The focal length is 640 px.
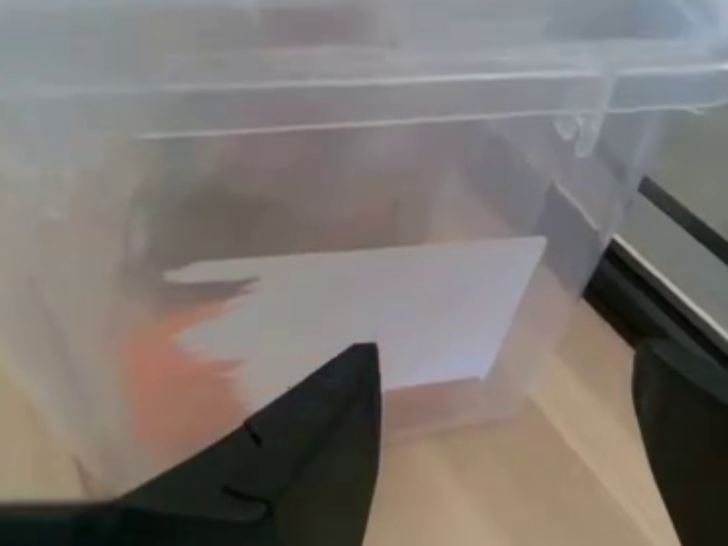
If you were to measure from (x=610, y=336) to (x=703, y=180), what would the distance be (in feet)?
5.025

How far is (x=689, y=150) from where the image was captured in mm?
1666

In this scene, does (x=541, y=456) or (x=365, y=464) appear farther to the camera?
(x=541, y=456)

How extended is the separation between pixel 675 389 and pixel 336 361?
0.159 feet

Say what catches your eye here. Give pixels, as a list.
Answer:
- white paper label [389,310]

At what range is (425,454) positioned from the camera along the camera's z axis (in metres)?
0.228

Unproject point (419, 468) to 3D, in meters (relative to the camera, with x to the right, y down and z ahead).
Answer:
(0.020, 0.068, 0.224)

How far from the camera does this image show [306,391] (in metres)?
0.085

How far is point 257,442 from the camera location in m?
0.071

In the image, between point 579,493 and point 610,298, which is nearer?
point 579,493

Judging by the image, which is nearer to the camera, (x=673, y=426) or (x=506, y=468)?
(x=673, y=426)

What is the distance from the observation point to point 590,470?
0.734 ft

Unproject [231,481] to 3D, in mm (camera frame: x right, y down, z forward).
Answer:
(-12, 20, 63)

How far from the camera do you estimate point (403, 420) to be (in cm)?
22.6

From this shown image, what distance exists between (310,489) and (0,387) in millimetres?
204

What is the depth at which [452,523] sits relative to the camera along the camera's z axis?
0.691 ft

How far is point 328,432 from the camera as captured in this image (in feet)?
0.252

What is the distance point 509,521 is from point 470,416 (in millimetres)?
39
